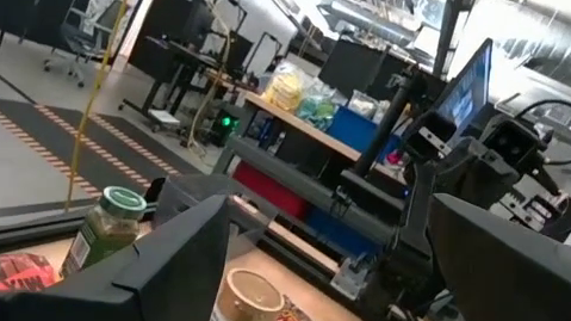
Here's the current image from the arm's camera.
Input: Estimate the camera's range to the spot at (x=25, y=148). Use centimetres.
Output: about 254.4 centimetres
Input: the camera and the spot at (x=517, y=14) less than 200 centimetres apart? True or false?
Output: false
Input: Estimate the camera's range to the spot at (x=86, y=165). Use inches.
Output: about 109.0 inches
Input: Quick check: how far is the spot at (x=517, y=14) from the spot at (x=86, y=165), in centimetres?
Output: about 394.7 centimetres
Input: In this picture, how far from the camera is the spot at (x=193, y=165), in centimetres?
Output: about 403.7 centimetres
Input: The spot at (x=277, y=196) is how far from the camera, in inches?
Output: about 100.6 inches
